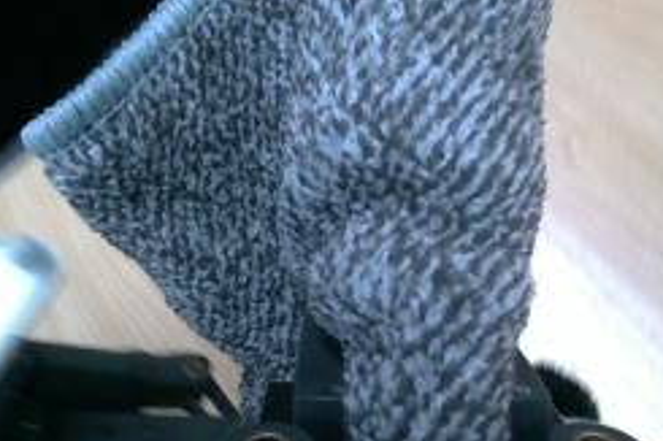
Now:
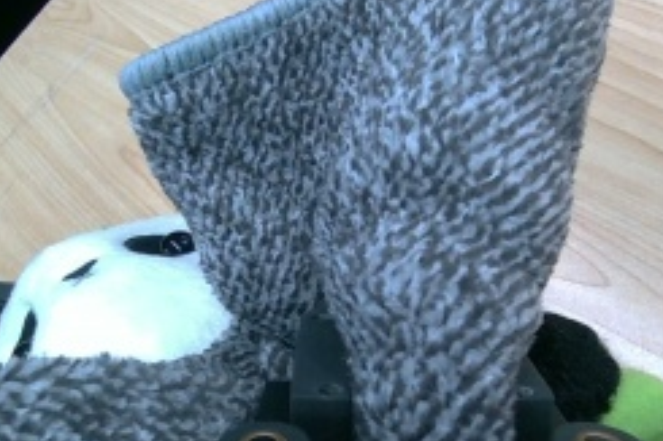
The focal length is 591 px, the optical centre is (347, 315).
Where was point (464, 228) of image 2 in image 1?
moved
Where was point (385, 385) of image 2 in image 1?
moved
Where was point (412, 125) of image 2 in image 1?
moved
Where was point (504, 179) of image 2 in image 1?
moved
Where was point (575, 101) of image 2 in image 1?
moved
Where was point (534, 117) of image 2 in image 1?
moved
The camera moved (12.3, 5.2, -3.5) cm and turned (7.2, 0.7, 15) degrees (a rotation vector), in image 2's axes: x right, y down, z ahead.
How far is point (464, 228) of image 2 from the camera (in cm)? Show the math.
In image 1: it moved, so can't triangulate
Depth by eye: about 7.5 cm
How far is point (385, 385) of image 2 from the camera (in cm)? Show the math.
In image 1: it moved, so can't triangulate
Depth by eye: about 7.3 cm
